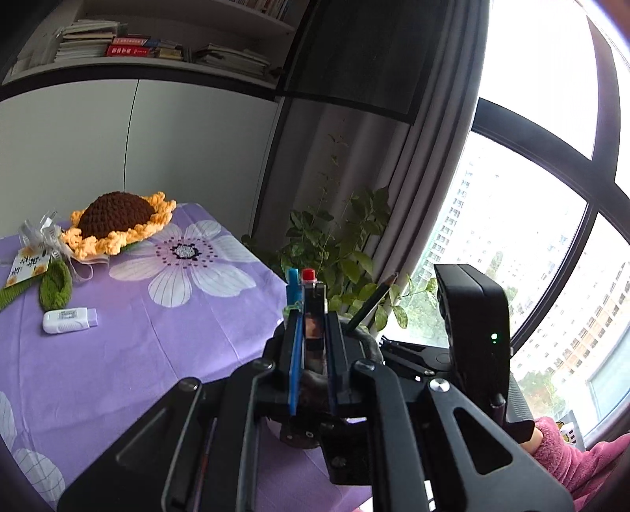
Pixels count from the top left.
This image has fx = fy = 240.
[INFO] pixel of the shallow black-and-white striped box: Not in frame
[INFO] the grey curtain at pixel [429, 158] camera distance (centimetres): 59.6
